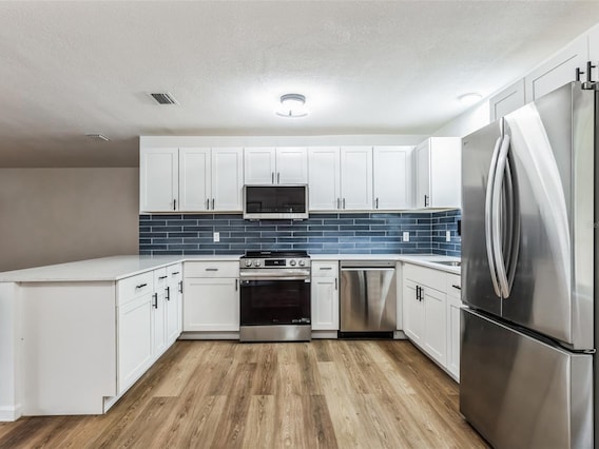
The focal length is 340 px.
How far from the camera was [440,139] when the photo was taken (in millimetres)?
3474

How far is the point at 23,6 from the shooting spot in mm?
1654

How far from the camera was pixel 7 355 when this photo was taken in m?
2.03

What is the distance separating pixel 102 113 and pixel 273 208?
1904mm

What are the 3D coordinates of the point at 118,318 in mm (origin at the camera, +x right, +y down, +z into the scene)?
(-1165, 607, 2168)

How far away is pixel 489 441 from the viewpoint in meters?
1.80

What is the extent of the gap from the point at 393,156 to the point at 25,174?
6.12 meters

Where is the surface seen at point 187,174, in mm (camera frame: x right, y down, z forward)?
(-1275, -567, 3843)

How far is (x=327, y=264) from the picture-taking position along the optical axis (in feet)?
12.0

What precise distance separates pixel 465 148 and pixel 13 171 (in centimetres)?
704

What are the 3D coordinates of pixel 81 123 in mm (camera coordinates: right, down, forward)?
(-2265, -1046, 3487)

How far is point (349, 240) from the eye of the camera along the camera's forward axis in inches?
167

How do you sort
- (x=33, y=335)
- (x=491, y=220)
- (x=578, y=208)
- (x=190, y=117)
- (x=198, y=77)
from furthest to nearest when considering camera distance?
(x=190, y=117) → (x=198, y=77) → (x=33, y=335) → (x=491, y=220) → (x=578, y=208)

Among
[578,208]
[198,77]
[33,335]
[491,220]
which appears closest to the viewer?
[578,208]

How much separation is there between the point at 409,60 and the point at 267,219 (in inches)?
93.5

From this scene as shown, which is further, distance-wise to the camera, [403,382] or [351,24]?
[403,382]

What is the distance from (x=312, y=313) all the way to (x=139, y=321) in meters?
1.75

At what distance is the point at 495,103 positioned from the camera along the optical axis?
2798 mm

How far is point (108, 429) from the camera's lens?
1963 mm

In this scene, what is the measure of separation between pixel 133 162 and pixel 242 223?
8.51 feet

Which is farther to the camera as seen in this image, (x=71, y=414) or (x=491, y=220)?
(x=71, y=414)

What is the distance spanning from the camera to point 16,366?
6.70ft

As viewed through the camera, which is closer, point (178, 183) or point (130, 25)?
point (130, 25)
